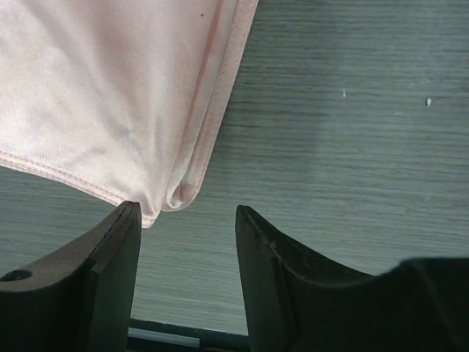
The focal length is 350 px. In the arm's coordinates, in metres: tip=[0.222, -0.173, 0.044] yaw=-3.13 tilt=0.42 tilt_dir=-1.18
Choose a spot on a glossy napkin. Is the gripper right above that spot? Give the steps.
Glossy napkin: at (81, 71)
Going straight down, the gripper lands at: (198, 174)
Offset right in the picture: about -0.055 m
Offset up in the picture: about 0.051 m
Picture right, in the arm's axes = (cos(yaw), sin(yaw)) = (cos(-3.13), sin(-3.13)) = (-1.000, -0.012)
Picture up, in the arm's axes = (-sin(yaw), cos(yaw)) = (0.012, -1.000)
Move = offset right * picture right + offset up * picture up = -0.055 * (-1.000, -0.012) + 0.051 * (0.012, -1.000) = (0.056, -0.050) m
Target = tip + move = (0.222, -0.173) + (0.056, -0.050) = (0.278, -0.223) m
Length of the move = sqrt(0.056^2 + (-0.050)^2) = 0.075 m
Lined up (within 0.02 m)? 0.075 >= 0.02, so no
